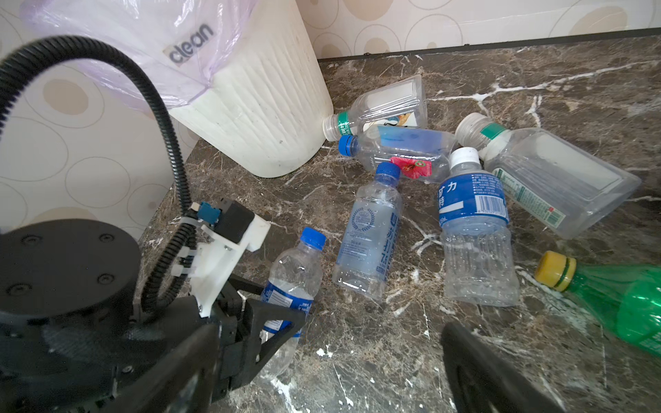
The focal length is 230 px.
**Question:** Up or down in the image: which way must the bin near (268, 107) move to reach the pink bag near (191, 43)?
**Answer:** up

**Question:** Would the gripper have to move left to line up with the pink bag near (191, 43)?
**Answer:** yes

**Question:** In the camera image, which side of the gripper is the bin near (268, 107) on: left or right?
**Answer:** left

